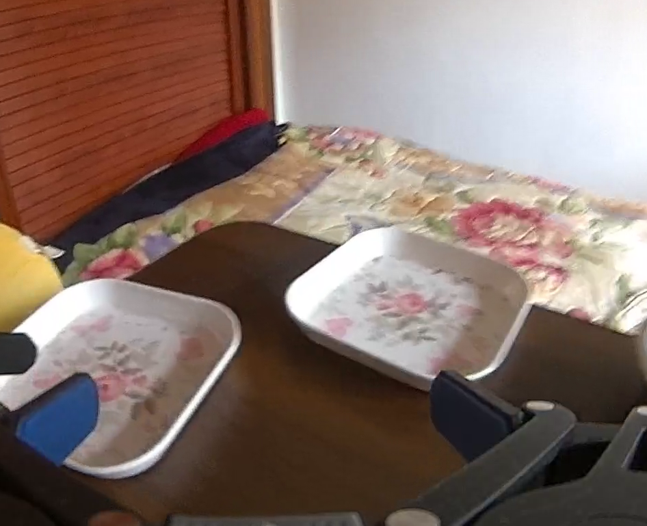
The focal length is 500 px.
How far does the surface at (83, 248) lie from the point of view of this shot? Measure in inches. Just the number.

29.2

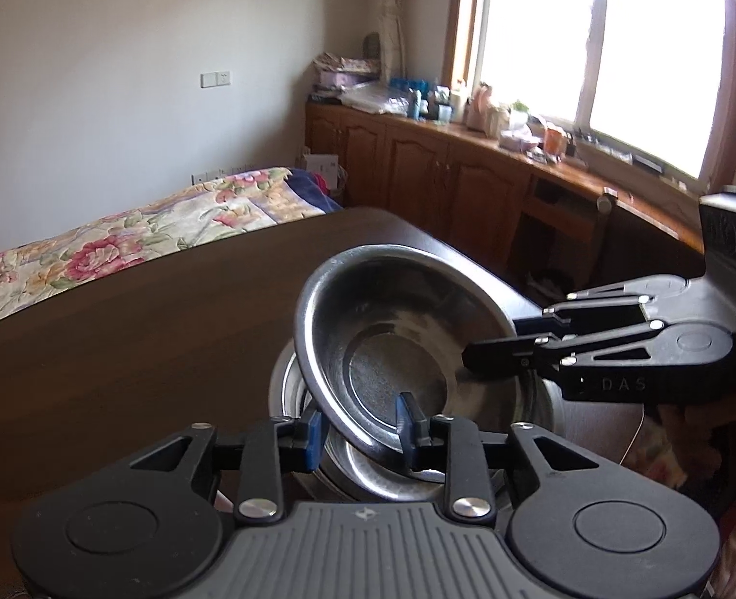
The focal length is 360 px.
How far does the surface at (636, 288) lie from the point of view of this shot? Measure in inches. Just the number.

7.1

